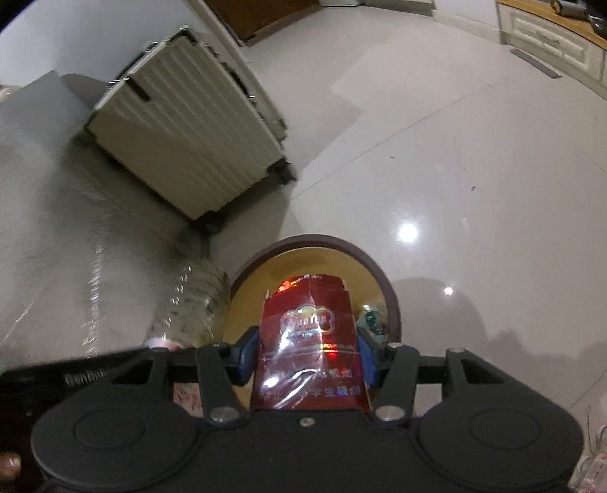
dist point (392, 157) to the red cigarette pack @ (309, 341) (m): 0.695
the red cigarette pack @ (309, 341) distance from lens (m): 0.117
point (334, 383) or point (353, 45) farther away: point (353, 45)
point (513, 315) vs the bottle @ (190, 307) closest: bottle @ (190, 307)
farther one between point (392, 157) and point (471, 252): point (392, 157)
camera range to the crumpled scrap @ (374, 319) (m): 0.482
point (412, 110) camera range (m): 0.742
